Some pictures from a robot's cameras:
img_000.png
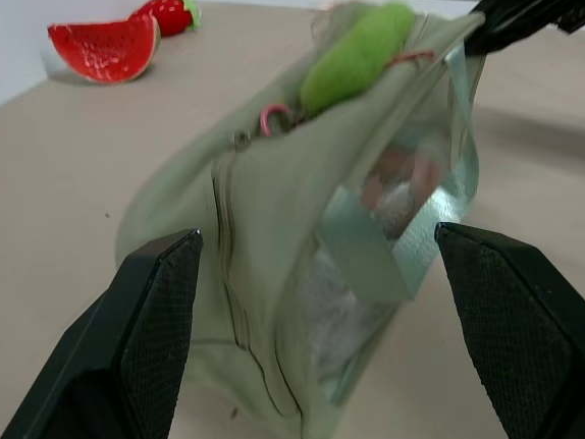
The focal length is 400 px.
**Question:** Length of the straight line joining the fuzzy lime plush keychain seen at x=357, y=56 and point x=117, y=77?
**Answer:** approx. 47.5 cm

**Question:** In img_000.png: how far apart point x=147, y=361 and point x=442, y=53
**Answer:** approx. 18.9 cm

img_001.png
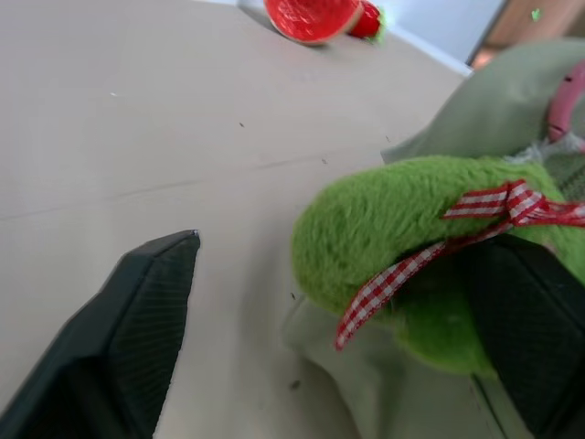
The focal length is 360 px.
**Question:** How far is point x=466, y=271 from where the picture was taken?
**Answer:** approx. 8.9 cm

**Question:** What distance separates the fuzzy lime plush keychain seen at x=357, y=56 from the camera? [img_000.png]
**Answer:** approx. 16.2 cm

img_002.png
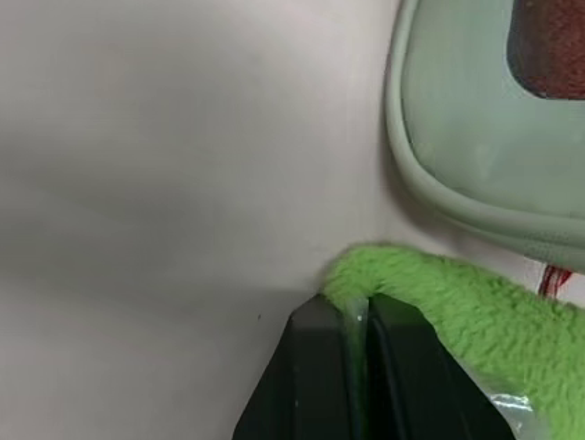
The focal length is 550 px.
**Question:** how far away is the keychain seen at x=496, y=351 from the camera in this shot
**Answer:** approx. 10.1 cm

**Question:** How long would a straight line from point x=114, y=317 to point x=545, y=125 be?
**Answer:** approx. 7.3 cm

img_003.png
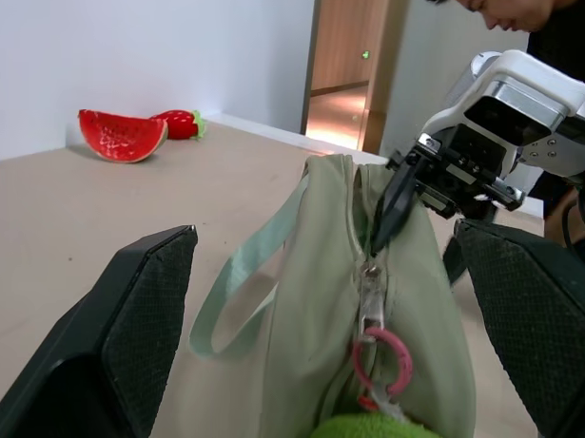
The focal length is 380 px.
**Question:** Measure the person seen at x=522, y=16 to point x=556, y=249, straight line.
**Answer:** approx. 78.2 cm

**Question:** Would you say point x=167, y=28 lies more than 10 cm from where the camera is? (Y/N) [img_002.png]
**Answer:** N

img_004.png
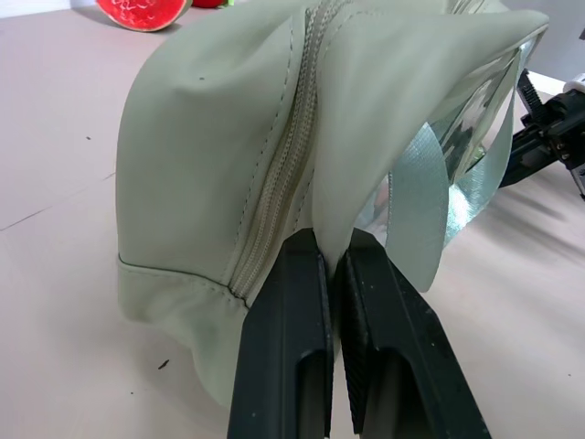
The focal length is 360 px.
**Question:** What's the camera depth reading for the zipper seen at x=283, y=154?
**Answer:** approx. 10.0 cm

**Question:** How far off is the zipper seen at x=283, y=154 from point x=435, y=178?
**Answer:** approx. 4.6 cm

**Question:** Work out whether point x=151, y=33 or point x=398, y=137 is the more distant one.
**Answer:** point x=151, y=33

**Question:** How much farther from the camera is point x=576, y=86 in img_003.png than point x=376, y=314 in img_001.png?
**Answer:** 9.1 cm

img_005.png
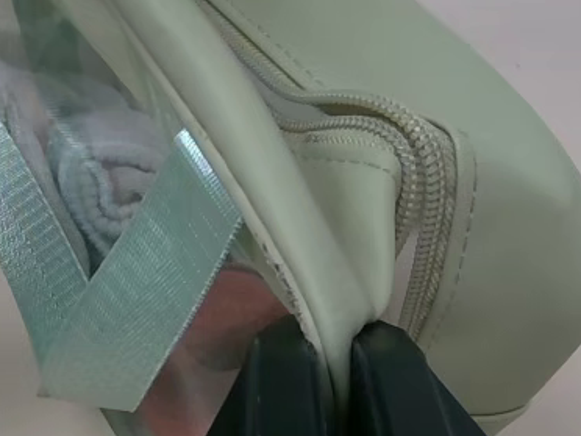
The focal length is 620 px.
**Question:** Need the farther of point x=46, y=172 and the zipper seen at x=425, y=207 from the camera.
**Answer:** point x=46, y=172

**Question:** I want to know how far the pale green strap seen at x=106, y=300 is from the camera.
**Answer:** approx. 12.0 cm

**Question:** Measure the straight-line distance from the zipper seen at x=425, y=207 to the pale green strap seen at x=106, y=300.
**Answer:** approx. 6.3 cm

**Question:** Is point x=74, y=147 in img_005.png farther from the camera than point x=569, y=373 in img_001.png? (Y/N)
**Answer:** Y

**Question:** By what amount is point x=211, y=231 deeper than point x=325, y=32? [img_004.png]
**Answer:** approx. 2.3 cm

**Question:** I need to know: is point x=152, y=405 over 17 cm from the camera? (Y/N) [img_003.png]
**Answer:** N

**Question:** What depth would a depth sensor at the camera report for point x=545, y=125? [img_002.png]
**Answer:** approx. 8.9 cm

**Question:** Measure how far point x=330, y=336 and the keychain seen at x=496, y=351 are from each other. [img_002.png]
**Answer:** approx. 4.1 cm

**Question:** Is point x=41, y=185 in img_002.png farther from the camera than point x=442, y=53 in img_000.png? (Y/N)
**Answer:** N

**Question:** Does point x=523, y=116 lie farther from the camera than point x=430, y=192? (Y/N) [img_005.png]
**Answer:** Y

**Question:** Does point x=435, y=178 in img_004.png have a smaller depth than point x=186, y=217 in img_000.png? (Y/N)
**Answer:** Y

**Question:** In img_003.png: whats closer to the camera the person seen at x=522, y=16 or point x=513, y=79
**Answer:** point x=513, y=79

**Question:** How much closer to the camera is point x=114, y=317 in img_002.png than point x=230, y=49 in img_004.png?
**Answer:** 2.1 cm

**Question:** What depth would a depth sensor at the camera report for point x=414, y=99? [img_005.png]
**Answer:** approx. 11.5 cm

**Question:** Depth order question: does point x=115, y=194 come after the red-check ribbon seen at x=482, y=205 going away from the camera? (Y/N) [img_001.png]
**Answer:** Y

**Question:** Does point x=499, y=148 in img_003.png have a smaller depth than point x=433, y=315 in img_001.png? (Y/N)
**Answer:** N

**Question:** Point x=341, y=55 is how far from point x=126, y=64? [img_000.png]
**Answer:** approx. 46.5 cm

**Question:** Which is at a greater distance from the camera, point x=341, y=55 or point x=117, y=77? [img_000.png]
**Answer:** point x=117, y=77

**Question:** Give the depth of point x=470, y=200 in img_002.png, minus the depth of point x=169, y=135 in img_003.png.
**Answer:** -65.2 cm

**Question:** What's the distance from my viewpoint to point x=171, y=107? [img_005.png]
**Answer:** approx. 9.4 cm

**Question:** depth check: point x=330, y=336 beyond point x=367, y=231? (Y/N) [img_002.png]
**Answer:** N

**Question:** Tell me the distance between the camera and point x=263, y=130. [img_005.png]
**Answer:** approx. 8.9 cm

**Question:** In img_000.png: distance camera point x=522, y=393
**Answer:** approx. 6.8 cm

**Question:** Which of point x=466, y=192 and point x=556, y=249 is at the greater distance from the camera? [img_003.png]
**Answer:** point x=466, y=192

